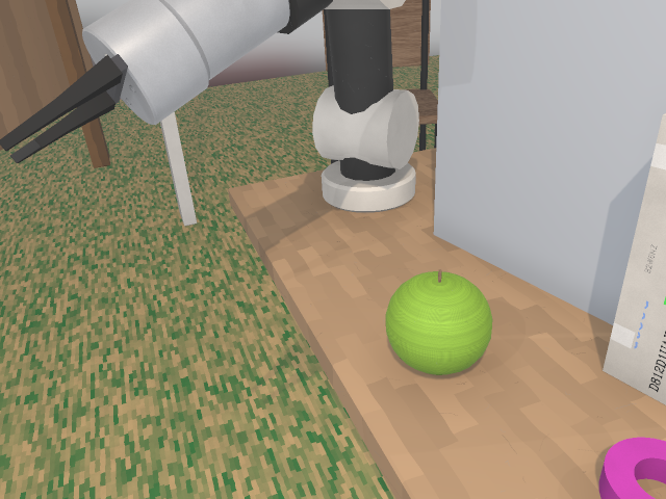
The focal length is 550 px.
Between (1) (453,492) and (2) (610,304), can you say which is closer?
(1) (453,492)

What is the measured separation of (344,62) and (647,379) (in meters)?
0.448

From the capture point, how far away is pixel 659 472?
13.25 inches

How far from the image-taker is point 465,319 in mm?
393

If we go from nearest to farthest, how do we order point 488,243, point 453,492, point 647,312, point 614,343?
1. point 453,492
2. point 647,312
3. point 614,343
4. point 488,243

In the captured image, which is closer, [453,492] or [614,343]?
[453,492]

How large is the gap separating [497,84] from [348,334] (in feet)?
0.864

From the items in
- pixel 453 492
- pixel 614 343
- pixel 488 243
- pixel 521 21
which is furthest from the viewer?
pixel 488 243

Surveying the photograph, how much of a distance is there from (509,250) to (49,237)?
223.0 cm

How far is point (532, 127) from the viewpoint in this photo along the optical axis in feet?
1.572

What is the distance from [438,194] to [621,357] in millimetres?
266

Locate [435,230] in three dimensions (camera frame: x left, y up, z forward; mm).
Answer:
(-119, 22, 635)

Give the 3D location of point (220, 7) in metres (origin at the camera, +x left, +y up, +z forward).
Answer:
(0.071, 0.153, 0.344)

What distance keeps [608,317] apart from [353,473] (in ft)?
2.789

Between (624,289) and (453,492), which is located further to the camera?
(624,289)

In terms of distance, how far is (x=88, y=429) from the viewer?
4.402ft

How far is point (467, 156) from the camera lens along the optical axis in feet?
1.820

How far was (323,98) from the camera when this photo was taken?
692mm

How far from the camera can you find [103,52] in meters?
0.331

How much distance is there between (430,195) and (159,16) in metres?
0.478

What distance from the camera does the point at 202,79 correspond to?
1.161ft

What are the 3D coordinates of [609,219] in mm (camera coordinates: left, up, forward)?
(-225, 24, 446)

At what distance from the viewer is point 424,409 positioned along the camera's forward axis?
15.89 inches
